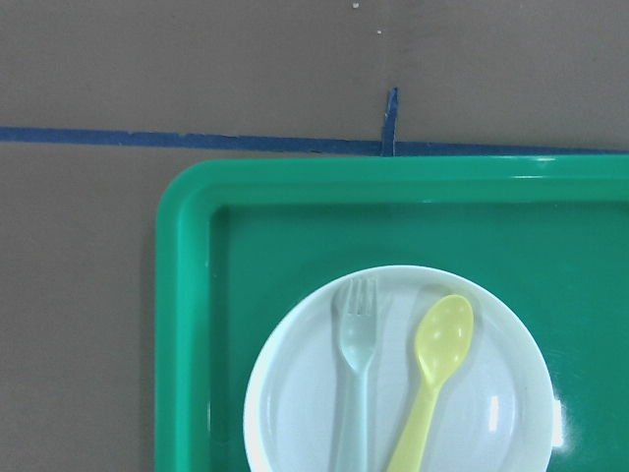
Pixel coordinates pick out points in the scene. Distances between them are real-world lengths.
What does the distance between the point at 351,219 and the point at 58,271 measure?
0.660 feet

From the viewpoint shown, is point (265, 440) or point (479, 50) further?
point (479, 50)

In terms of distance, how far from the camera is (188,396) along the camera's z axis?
0.865ft

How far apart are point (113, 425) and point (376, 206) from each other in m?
0.229

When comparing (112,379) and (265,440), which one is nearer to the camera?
(265,440)

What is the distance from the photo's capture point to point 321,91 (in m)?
0.296

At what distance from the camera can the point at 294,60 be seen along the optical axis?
0.973ft

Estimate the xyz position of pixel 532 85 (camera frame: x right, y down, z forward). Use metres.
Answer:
(0.141, -0.100, 0.297)

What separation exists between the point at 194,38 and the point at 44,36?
0.105 metres

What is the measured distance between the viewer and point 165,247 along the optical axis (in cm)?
25.9

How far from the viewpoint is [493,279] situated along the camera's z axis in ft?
0.958

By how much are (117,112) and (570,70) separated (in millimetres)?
302

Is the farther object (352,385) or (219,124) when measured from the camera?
(219,124)

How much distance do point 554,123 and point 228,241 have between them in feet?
0.736

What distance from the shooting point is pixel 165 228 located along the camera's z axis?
0.850 ft

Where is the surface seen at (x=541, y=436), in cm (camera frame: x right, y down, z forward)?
(13.5, 11.8, 27.2)

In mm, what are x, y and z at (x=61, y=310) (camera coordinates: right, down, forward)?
(-172, 49, 310)

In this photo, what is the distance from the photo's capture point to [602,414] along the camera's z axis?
0.289m

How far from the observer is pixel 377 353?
0.285 metres

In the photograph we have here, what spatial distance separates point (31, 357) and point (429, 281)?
270 millimetres

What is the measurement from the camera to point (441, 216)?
0.959ft
